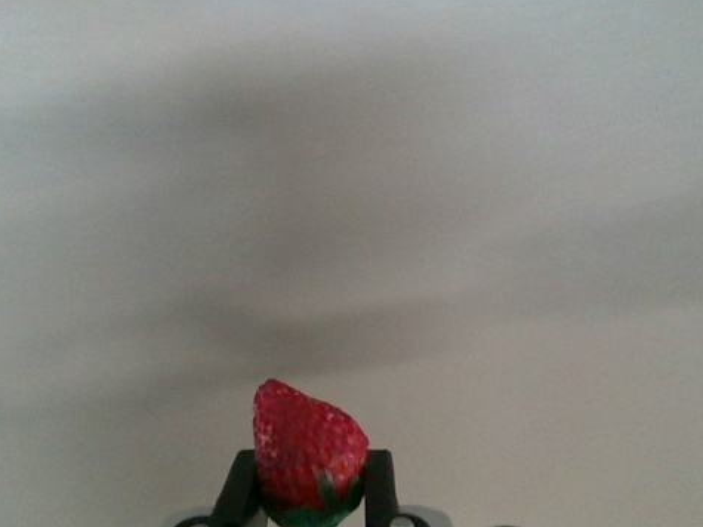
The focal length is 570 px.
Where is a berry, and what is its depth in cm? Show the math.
Pixel: (308, 458)
Edge pixels: (255, 458), (367, 458)
Size in the image = 367 - 255 = 112 px
True size: about 2.8 cm
Depth = focal length * true size / size in the image = 570 * 2.8 / 112 = 14.2 cm
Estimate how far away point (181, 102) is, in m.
0.21
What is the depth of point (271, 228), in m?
0.23
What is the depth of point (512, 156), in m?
0.22
